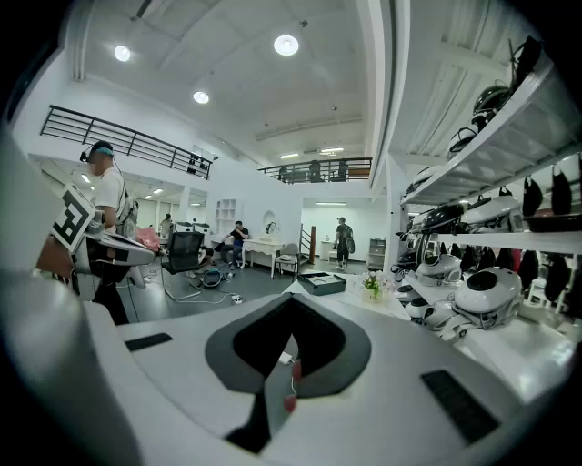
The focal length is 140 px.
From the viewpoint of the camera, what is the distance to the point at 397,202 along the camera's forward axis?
1554 mm

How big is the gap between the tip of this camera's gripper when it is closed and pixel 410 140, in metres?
2.303

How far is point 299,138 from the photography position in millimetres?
6859

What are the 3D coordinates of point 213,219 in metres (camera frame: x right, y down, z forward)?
(-2.861, -0.293, 4.504)

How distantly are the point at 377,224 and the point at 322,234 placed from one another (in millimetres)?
2270

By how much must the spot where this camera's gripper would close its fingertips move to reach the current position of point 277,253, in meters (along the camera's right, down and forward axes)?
(-0.357, 0.537, 3.041)

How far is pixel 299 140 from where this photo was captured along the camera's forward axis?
7.011m

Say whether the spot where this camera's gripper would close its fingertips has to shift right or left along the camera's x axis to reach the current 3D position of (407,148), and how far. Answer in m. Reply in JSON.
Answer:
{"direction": "right", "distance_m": 1.637}

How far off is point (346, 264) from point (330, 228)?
1720 millimetres

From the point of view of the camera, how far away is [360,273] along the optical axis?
3.816 m

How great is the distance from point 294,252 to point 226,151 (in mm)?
6996

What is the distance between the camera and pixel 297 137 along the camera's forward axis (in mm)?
6794

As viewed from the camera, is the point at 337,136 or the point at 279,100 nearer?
the point at 279,100

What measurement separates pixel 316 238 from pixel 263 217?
9.387 feet

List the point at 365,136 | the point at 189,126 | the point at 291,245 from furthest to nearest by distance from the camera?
the point at 365,136, the point at 189,126, the point at 291,245

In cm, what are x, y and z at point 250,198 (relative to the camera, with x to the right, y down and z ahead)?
(-126.7, -86.1, 391.7)

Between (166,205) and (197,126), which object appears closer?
(197,126)

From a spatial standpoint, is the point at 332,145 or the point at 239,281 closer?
the point at 239,281

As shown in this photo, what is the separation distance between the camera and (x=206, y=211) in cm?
470.1

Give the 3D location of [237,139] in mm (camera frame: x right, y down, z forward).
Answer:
(-3003, -4763, 6394)

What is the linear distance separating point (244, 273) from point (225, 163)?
4037 mm

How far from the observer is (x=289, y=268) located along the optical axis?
10.843 ft

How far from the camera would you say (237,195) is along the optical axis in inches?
162.88

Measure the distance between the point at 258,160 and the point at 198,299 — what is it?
838.5cm

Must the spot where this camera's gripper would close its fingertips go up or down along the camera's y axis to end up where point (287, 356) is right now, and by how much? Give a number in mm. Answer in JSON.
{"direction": "down", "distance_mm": 1069}

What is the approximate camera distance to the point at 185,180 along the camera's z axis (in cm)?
423.2

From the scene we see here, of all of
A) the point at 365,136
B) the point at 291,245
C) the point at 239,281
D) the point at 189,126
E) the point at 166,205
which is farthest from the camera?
the point at 166,205
